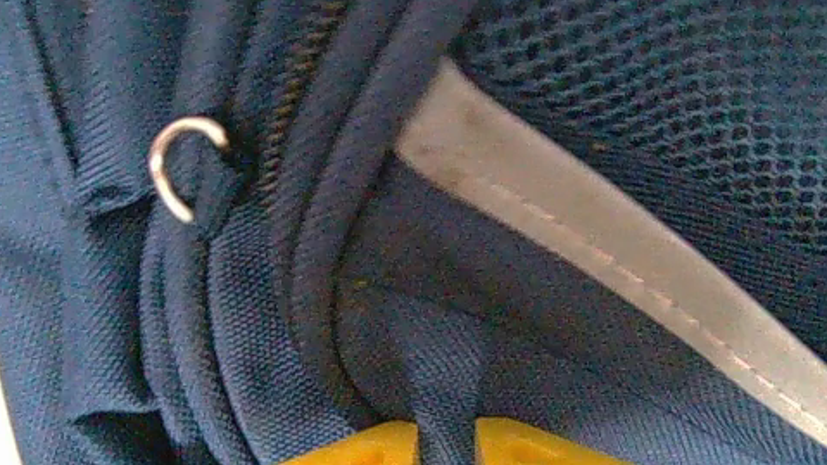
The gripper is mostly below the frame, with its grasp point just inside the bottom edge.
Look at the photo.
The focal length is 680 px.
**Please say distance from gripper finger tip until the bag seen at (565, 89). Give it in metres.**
Distance from the fingertips to the bag: 0.051 metres.

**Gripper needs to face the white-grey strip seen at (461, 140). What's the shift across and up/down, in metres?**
Centering the claw on the white-grey strip means moving it 0.002 metres right and 0.043 metres up.

